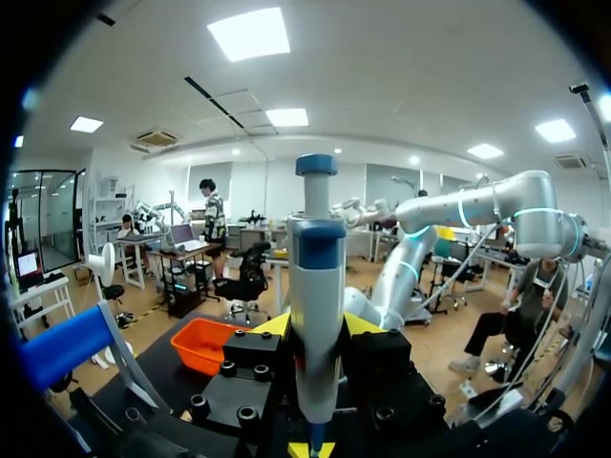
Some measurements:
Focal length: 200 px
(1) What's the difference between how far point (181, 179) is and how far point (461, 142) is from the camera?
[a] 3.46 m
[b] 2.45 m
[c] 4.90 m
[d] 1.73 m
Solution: [b] 2.45 m
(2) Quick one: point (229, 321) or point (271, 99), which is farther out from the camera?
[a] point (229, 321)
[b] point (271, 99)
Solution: [b] point (271, 99)
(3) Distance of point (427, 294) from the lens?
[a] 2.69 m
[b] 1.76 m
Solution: [a] 2.69 m
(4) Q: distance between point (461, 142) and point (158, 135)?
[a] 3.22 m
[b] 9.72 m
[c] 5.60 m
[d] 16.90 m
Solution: [c] 5.60 m
